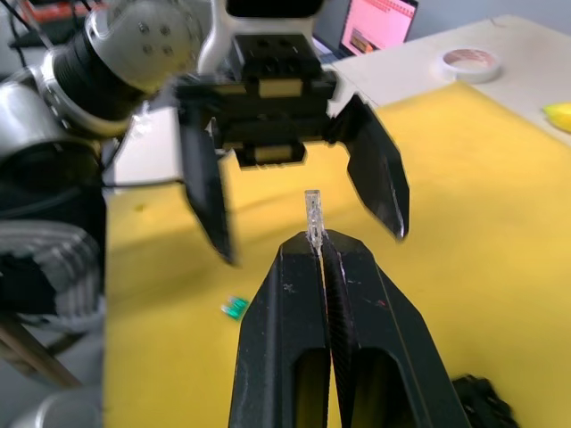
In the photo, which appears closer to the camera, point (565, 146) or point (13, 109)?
point (13, 109)

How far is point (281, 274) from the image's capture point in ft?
0.23

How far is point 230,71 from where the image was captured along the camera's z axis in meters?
0.16

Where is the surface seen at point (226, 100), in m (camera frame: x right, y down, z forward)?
(-0.025, -0.048, 0.151)

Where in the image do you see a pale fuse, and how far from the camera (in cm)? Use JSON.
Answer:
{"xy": [312, 213], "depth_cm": 9.8}

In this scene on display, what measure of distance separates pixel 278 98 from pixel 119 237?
0.28 m

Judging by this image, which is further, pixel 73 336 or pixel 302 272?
pixel 73 336

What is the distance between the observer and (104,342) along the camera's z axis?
0.29m

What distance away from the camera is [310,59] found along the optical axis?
5.93 inches

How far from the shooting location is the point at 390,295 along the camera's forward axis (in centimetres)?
6.8

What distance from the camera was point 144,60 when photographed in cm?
21.2

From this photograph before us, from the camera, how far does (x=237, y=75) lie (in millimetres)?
149

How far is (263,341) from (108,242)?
35.5 centimetres

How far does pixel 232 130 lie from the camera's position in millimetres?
162

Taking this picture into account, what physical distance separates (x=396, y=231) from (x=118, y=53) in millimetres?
190

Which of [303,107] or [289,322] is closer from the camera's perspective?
[289,322]

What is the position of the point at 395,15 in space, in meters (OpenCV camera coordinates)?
(0.301, -0.531, 0.940)

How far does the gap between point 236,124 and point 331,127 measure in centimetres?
4.9
